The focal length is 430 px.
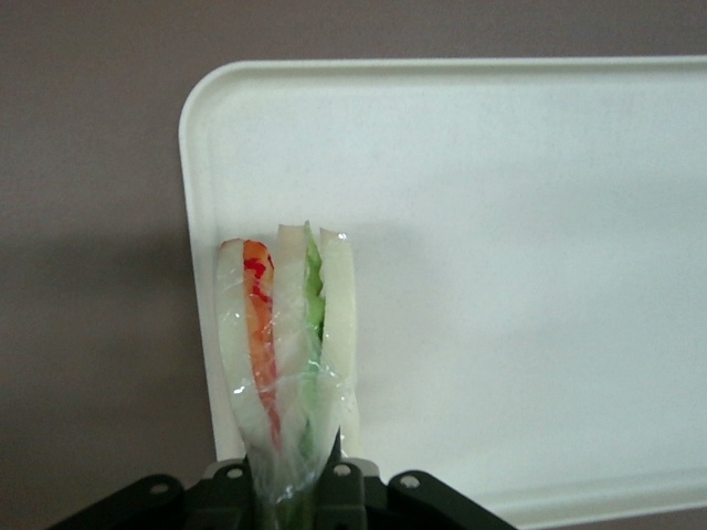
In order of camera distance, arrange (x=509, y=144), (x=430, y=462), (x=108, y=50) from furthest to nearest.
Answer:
1. (x=430, y=462)
2. (x=509, y=144)
3. (x=108, y=50)

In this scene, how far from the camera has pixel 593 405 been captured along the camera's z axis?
26.2 cm

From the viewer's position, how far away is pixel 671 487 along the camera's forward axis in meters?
0.278

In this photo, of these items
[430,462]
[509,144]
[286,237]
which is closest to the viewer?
[286,237]

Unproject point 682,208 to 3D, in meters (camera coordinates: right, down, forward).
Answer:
(0.189, -0.036, 0.248)

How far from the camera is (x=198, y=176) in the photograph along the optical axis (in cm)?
21.0

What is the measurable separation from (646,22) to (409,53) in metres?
0.130

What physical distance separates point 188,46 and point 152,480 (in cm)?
18.8

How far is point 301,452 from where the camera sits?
11.7 centimetres

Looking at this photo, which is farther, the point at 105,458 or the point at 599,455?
the point at 599,455

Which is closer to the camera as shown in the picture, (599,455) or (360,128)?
(360,128)

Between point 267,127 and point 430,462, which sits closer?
point 267,127

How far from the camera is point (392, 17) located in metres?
0.211

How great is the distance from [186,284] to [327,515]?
0.528 ft

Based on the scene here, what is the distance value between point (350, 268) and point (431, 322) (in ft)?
0.324

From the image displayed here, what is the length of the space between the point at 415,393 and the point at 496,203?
0.116m

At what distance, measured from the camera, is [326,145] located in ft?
0.710

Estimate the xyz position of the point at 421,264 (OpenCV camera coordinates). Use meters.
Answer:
(0.035, -0.003, 0.233)

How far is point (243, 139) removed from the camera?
0.210m

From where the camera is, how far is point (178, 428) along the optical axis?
0.234m

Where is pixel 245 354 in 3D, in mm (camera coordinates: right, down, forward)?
(-35, 26, 134)

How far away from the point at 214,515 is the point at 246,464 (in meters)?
0.027

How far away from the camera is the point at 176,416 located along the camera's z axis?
23.2cm
